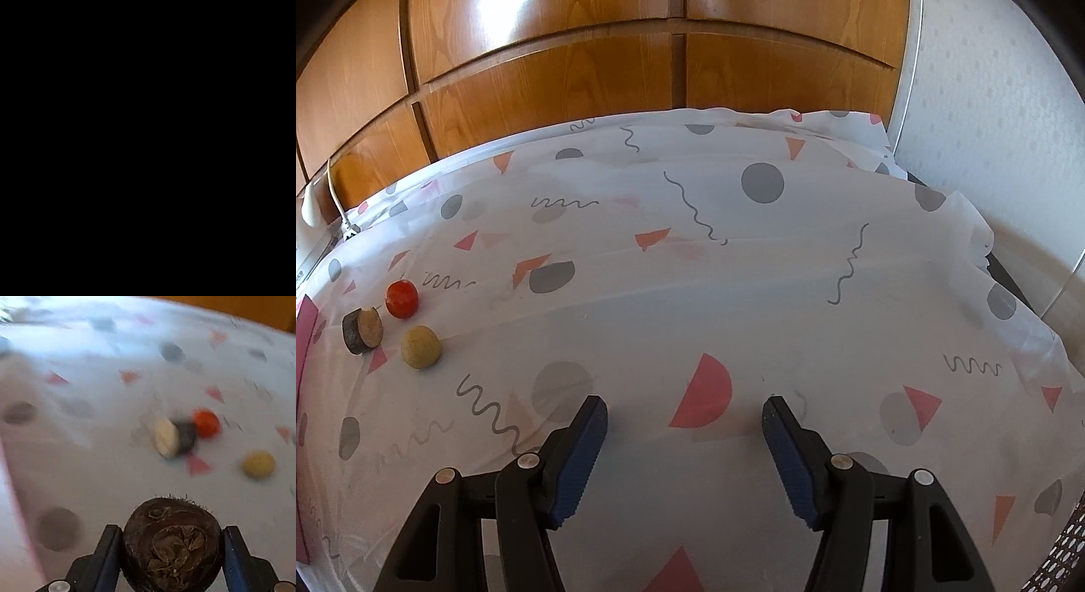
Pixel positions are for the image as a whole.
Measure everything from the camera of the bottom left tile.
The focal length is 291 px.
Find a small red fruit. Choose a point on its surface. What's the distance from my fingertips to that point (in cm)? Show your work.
Where the fingertips would meet: pixel (170, 531), depth ≈ 13.1 cm
Small red fruit: pixel (206, 422), depth ≈ 27.2 cm
Ahead = object depth - fingertip depth = 27.2 - 13.1 = 14.1 cm
Right of the fingertips ≈ 3.4 cm
Down from the fingertips ≈ -6.6 cm
Straight-line distance = √(ahead² + right² + down²) = √(14.1² + 3.4² + (-6.6)²) = 15.9 cm
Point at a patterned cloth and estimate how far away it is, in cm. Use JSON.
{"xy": [126, 392], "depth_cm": 30.1}
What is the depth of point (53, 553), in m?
0.166
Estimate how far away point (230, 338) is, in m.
0.390
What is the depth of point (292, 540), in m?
0.223
